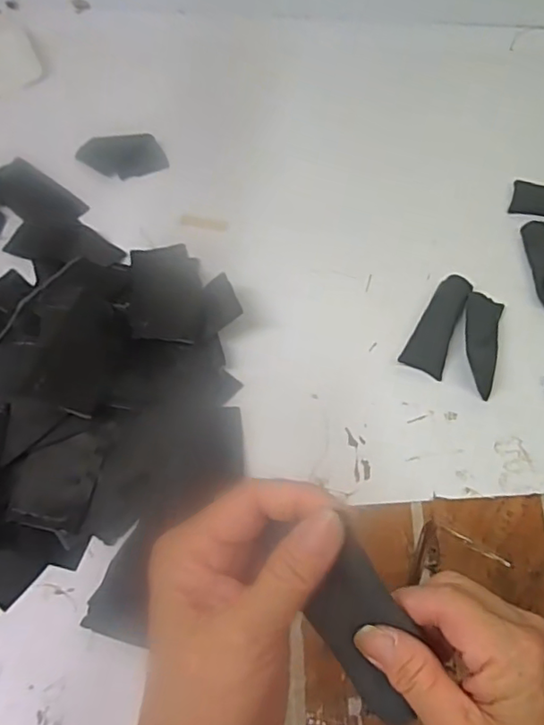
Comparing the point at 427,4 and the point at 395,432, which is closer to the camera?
the point at 395,432

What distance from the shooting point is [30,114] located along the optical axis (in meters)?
0.802

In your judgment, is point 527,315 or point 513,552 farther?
point 527,315

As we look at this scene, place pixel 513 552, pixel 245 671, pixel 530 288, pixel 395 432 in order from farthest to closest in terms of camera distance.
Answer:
pixel 530 288 → pixel 395 432 → pixel 513 552 → pixel 245 671

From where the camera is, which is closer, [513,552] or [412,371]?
[513,552]

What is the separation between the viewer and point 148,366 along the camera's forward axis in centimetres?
53.8

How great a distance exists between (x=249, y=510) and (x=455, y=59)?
0.749 meters

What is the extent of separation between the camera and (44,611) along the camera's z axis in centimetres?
47.1

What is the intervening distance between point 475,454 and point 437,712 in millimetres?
306

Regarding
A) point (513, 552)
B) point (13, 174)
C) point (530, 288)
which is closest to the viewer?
point (513, 552)

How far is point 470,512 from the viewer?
1.459ft

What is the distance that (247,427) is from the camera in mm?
524

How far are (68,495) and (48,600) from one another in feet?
0.264

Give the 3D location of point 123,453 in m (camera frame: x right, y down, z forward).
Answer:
(-0.118, 0.081, 0.514)

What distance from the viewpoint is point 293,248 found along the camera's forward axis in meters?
0.631

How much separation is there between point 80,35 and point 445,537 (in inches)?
33.58

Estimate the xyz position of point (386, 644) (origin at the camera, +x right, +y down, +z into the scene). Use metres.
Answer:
(0.047, 0.115, 0.222)

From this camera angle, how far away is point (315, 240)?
2.073 ft

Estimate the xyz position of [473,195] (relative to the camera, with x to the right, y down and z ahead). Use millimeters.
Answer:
(228, -182, 634)

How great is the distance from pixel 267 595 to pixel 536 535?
1.044ft

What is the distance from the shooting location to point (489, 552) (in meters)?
0.427

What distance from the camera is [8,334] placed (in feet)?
1.816

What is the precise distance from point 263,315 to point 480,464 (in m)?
0.253
